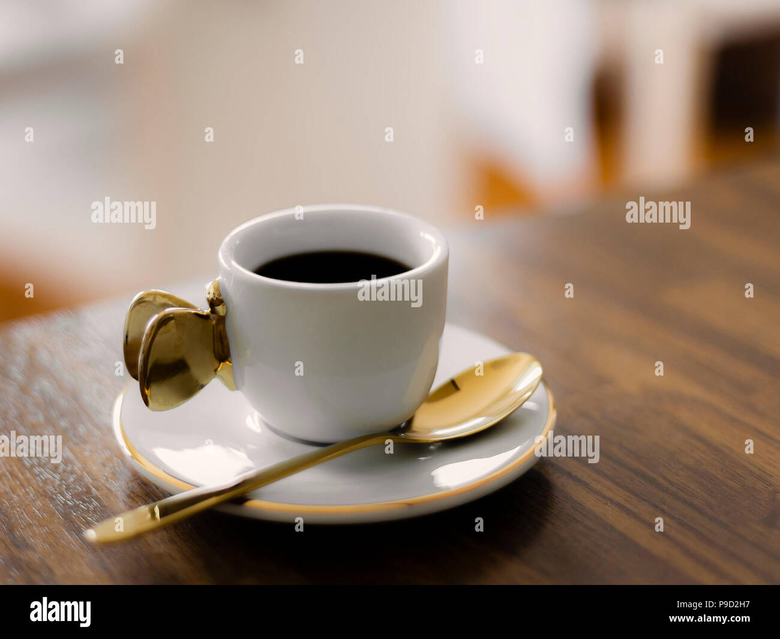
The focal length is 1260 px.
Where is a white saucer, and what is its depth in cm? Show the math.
Position in the image: (342, 480)
Endpoints: (126, 455), (532, 452)
Apparent size = √((532 − 126)² + (455 − 452)²) = 406 px
Actual size ≈ 11.3 cm
Depth = focal length × actual size / apparent size = 1260 × 11.3 / 406 = 35.1 cm
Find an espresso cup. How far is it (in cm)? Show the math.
Position in the image: (305, 326)
Endpoints: (125, 356), (445, 300)
Apparent size = √((445 − 125)² + (356 − 300)²) = 325 px
Actual size ≈ 9.1 cm
Depth = focal length × actual size / apparent size = 1260 × 9.1 / 325 = 35.3 cm
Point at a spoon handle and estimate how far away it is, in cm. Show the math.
Position in the image: (218, 493)
Endpoints: (86, 537), (390, 434)
Apparent size = √((390 − 86)² + (537 − 434)²) = 321 px
Actual size ≈ 8.2 cm
Depth = focal length × actual size / apparent size = 1260 × 8.2 / 321 = 32.2 cm
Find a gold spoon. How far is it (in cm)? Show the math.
Position in the image: (428, 425)
Endpoints: (90, 540), (540, 374)
Apparent size = √((540 − 90)² + (540 − 374)²) = 480 px
Actual size ≈ 13.9 cm
Depth = focal length × actual size / apparent size = 1260 × 13.9 / 480 = 36.5 cm
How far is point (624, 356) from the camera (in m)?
0.433
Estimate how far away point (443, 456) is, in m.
0.355
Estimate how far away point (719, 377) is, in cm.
41.7
